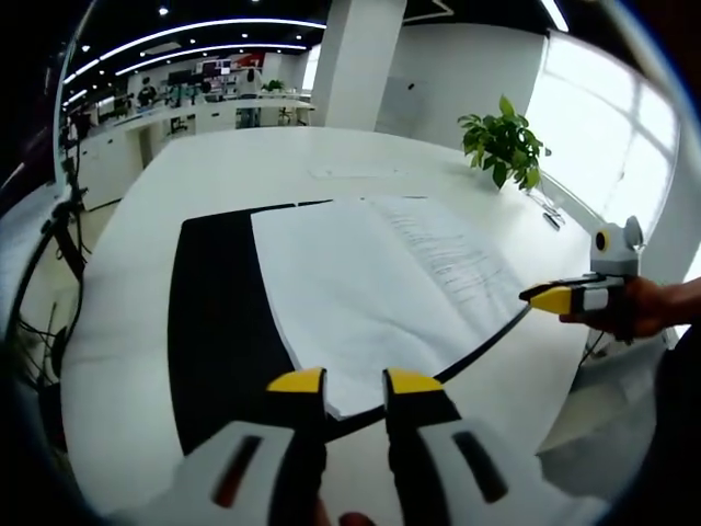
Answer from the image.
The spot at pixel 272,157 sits 52 centimetres from the camera.
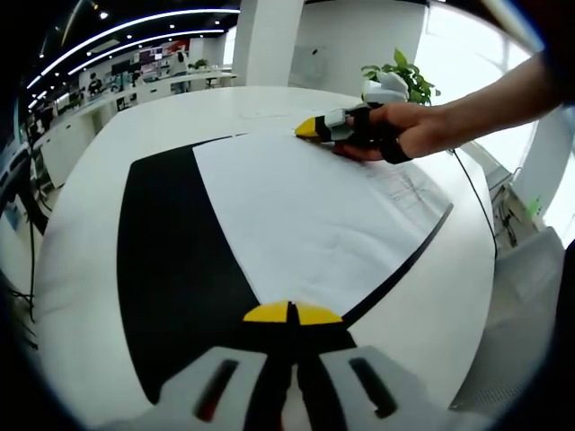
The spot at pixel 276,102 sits 55 centimetres from the camera.
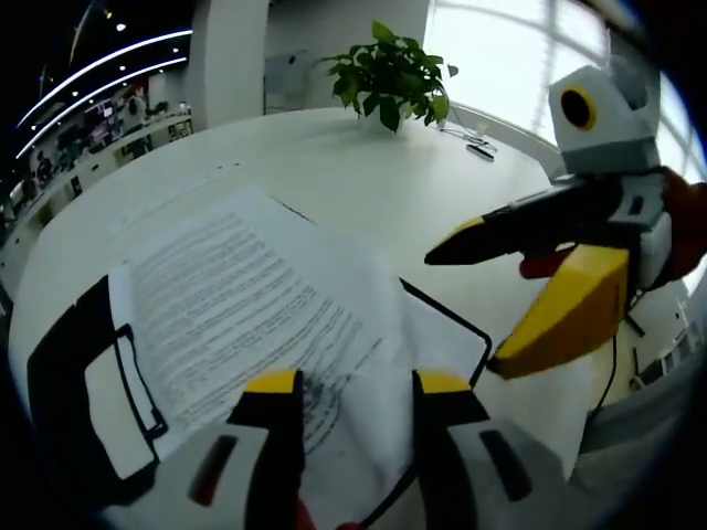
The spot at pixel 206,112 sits 166 centimetres from the camera.
